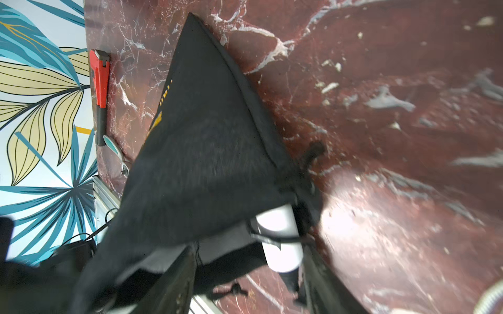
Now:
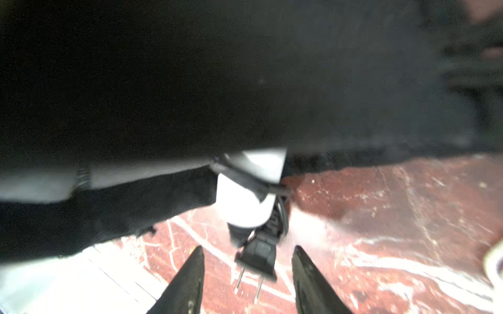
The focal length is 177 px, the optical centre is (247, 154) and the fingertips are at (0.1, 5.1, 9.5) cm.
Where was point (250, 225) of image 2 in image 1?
[290, 269]
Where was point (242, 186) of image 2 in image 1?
[273, 245]
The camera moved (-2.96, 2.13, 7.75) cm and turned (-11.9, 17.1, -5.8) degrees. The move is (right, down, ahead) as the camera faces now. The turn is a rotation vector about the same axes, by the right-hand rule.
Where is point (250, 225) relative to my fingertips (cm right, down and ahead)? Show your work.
Same point in image 1: (290, 269)
Lens distortion: small, but non-square pixels can throw off triangulation
Estimated depth: about 9.7 cm
Right of the camera: about 0.2 cm
Down from the camera: about 3.7 cm
Offset = (right, down, depth) - fingertips = (0.2, 3.7, 9.7) - (0.1, 5.1, 9.5) = (0.1, -1.4, 0.2) cm
Between the fingers? maybe
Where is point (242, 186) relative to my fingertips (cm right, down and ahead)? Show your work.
Same point in image 1: (273, 245)
Lens distortion: small, but non-square pixels can throw off triangulation
Estimated depth: about 8.8 cm
Right of the camera = (x - centre x) * depth / focal length = (242 - 247) * 8.8 / 177 = -0.2 cm
Down from the camera = (y - centre y) * depth / focal length = (186 - 154) * 8.8 / 177 = 1.6 cm
Offset = (right, down, depth) - fingertips = (-0.2, 1.6, 8.8) - (0.1, 5.1, 9.5) = (-0.3, -3.5, -0.7) cm
Between the fingers? no
